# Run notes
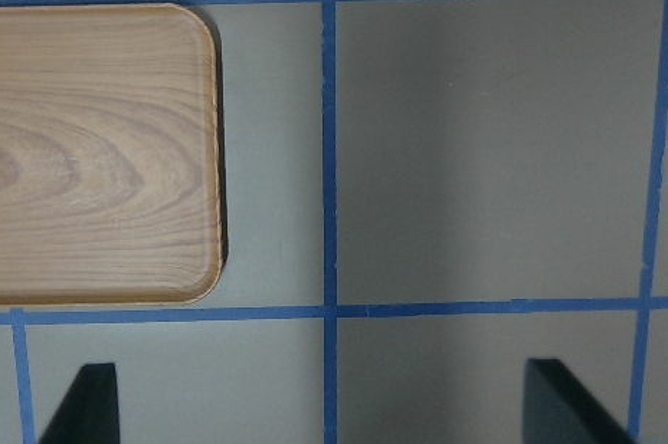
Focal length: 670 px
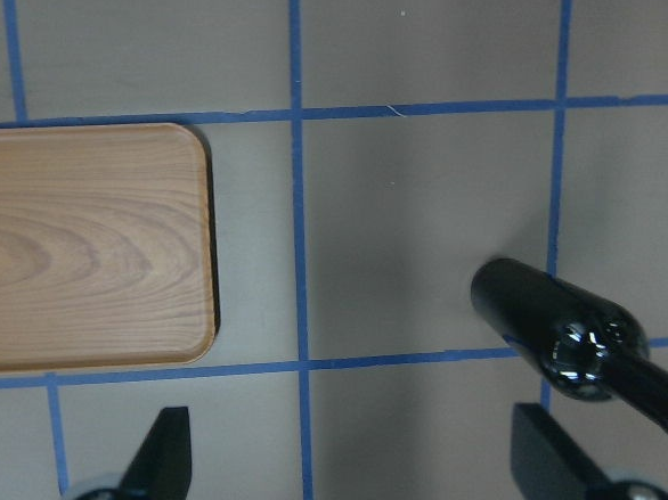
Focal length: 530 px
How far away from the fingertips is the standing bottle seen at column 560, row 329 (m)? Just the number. 0.255
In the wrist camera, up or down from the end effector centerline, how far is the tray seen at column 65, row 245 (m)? up: 0.007
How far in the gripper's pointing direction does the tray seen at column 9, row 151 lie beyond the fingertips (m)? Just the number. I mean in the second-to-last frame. 0.335
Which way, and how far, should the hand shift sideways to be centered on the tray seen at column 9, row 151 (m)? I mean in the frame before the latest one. left: 0.201
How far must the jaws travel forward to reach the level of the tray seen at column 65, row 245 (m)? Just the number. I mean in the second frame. 0.327
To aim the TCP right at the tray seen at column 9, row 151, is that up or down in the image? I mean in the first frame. up
